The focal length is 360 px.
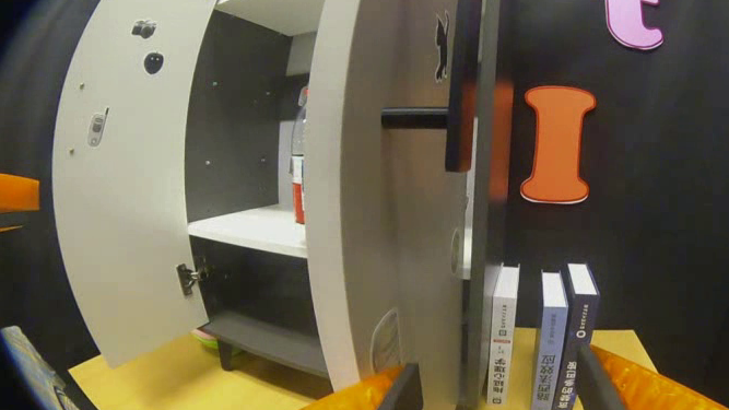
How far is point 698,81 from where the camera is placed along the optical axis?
52.9 cm

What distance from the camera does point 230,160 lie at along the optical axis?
0.70 metres

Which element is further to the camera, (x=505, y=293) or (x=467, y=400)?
(x=505, y=293)

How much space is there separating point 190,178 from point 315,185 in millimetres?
582

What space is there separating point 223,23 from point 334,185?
69.7 centimetres

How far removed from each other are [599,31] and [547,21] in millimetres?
141

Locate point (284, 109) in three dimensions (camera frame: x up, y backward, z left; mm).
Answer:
(258, -828, 211)

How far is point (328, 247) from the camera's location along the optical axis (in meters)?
0.12

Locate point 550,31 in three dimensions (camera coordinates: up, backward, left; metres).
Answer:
(0.513, -0.690, -0.424)

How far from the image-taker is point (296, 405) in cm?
53.6

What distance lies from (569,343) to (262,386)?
1.877 ft

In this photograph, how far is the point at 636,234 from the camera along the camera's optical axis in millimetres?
666

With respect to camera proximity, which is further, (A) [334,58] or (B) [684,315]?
(B) [684,315]

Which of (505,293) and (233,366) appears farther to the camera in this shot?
(233,366)

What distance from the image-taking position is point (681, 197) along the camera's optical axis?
598 mm

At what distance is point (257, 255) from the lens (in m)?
0.79

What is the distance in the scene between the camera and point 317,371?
47.4 cm

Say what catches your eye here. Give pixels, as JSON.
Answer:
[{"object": "bottle", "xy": [297, 165]}]
